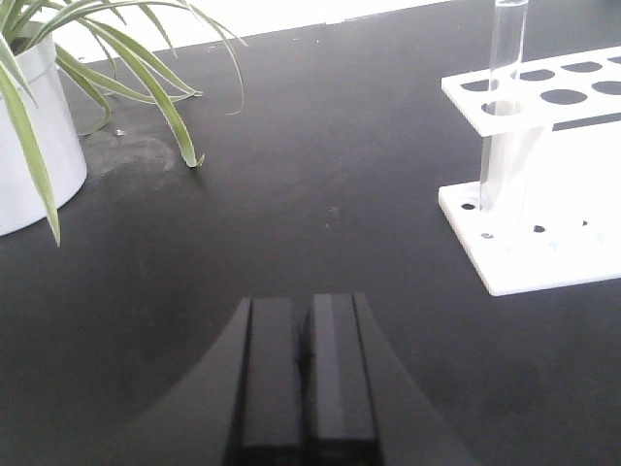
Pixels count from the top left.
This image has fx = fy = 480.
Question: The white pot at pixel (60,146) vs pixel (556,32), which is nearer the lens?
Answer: white pot at pixel (60,146)

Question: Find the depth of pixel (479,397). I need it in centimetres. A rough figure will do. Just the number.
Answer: 23

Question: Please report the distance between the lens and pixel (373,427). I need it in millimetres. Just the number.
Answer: 74

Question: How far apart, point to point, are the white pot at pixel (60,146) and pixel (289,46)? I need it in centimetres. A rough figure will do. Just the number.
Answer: 39

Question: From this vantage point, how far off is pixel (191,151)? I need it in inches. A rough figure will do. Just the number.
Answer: 18

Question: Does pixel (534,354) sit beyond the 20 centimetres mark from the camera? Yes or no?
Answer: Yes

